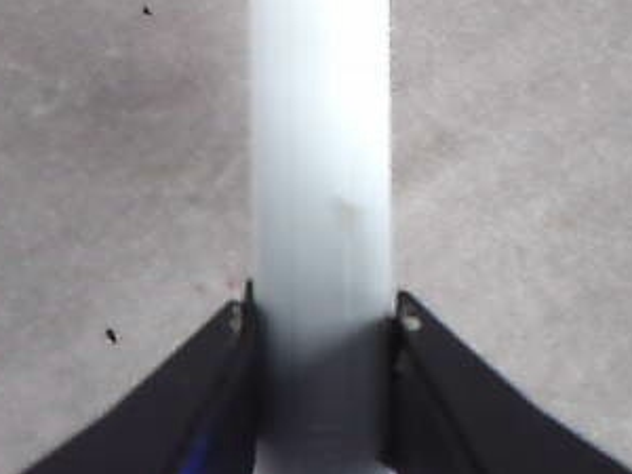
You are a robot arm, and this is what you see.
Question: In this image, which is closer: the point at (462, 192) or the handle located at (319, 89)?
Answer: handle located at (319, 89)

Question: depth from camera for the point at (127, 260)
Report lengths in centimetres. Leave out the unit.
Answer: 33.3

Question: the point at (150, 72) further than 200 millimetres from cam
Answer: yes

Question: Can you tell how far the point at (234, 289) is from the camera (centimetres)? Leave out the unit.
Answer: 33.5

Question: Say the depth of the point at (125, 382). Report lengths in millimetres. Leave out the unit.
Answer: 325

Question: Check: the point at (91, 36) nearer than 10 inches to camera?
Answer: no

